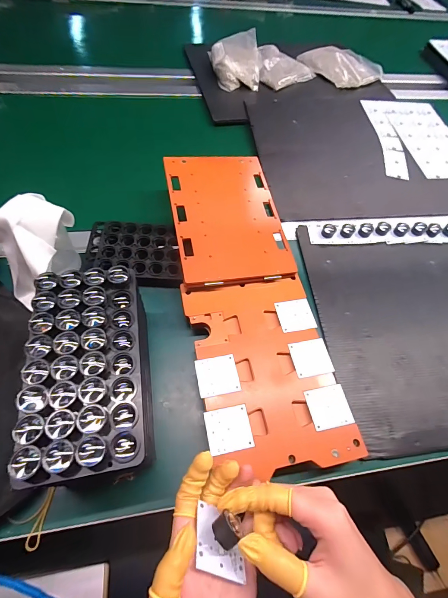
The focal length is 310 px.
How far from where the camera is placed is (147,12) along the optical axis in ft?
3.307

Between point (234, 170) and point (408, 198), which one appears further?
point (408, 198)

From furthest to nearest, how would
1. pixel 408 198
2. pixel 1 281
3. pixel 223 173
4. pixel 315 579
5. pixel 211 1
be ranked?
pixel 211 1
pixel 408 198
pixel 223 173
pixel 1 281
pixel 315 579

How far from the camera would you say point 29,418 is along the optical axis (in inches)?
9.67

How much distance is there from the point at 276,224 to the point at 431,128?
53.0 cm

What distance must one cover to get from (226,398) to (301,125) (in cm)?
60.9

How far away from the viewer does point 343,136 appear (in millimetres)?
665

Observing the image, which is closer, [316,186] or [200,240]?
[200,240]

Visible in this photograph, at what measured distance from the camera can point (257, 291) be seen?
0.422 m

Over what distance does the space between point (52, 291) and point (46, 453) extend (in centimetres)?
14.9

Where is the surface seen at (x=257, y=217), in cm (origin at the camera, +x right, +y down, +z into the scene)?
(5.1, -12.4, 46.2)

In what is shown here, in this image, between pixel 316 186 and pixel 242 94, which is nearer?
pixel 316 186

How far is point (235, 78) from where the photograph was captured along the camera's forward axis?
0.707m

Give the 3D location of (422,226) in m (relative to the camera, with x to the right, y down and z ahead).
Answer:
(0.340, -0.125, 0.523)

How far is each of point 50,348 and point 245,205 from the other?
1.083 ft

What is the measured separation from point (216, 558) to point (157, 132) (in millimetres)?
853

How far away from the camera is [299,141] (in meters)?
0.648

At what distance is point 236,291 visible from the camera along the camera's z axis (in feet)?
1.375

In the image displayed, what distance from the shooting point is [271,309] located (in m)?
0.410

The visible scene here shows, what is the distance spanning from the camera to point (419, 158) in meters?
0.653

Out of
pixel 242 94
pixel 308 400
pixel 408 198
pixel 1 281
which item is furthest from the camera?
pixel 242 94

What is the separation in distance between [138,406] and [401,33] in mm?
1365

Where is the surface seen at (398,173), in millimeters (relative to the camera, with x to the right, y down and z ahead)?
(350, -253, 613)
